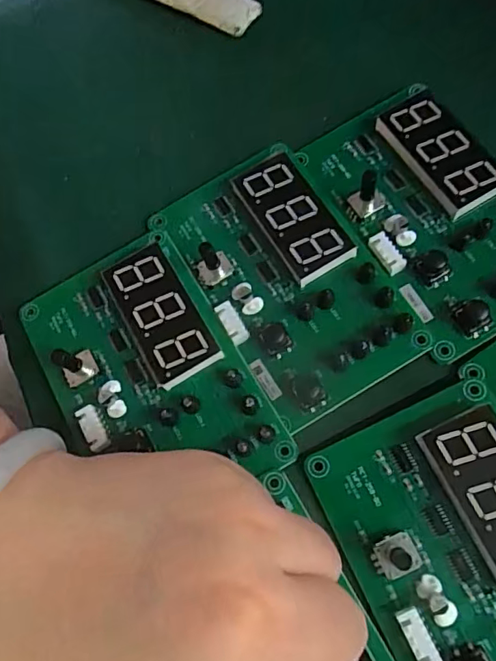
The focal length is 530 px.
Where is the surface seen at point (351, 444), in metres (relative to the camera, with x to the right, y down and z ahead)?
(0.040, 0.044, 0.204)

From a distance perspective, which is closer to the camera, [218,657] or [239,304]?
[218,657]

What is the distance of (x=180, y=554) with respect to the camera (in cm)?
13.1

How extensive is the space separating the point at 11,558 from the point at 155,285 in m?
0.120

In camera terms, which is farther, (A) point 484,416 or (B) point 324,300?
(B) point 324,300

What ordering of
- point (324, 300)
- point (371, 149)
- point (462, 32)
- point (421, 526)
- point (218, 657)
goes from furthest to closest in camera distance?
1. point (462, 32)
2. point (371, 149)
3. point (324, 300)
4. point (421, 526)
5. point (218, 657)

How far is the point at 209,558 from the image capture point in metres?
0.130

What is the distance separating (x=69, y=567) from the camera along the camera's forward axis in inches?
5.24

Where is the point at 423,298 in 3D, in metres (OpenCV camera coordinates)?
(0.074, -0.014, 0.223)

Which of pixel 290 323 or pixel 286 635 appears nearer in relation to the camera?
pixel 286 635

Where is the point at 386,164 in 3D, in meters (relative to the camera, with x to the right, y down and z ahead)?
(0.064, -0.077, 0.245)

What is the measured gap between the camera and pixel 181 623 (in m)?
0.122

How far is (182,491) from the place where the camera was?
143 mm

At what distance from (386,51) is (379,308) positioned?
0.840ft

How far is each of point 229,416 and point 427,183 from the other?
0.135 meters

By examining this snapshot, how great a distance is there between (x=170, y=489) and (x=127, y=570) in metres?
0.023

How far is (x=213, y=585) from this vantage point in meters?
0.126

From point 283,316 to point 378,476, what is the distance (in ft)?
0.244

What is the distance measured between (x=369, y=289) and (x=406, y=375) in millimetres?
39

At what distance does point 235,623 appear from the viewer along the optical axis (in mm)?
122

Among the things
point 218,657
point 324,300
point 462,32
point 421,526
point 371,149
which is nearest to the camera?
point 218,657

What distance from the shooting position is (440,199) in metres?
0.232

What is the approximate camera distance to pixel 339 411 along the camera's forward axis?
0.211 meters
